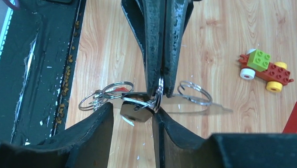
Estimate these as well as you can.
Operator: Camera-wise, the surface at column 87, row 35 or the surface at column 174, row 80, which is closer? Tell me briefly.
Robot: Looks like the surface at column 174, row 80.
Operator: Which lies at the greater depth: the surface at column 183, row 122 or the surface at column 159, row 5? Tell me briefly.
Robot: The surface at column 183, row 122, it's more distant.
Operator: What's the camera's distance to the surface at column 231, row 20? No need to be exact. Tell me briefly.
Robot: It's roughly 44 cm from the lens.
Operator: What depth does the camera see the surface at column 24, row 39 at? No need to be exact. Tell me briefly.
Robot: Roughly 35 cm.
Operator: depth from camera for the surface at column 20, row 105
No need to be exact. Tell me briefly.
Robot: 32 cm or so.
